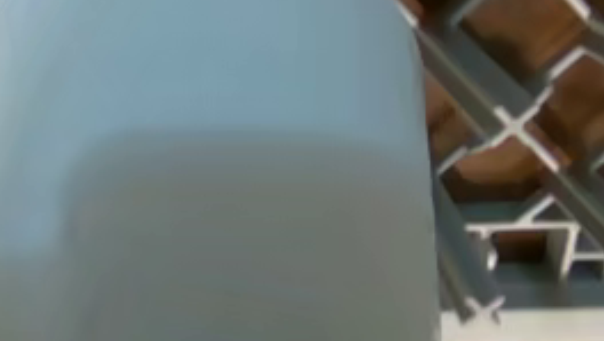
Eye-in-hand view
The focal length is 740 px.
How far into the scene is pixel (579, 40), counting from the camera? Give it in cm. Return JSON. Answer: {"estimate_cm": 26.1}
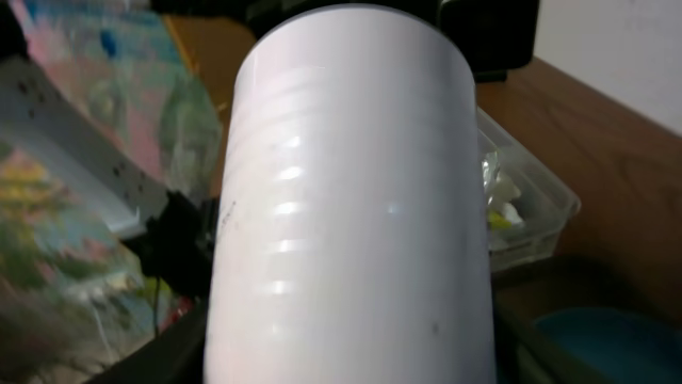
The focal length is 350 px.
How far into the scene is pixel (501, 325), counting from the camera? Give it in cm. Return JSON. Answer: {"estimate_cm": 8.7}
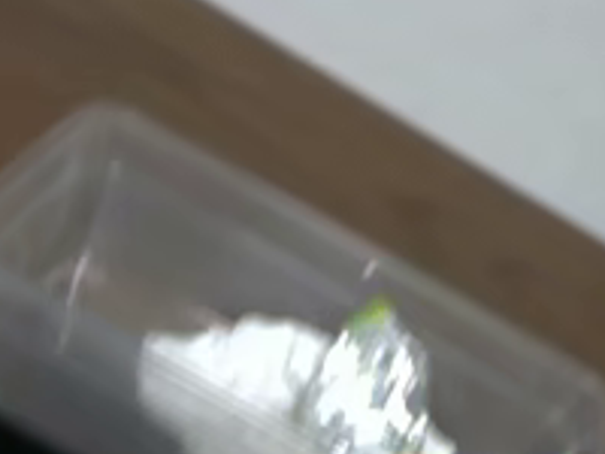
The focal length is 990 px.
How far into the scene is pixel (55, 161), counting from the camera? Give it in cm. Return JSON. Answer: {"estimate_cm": 50.6}
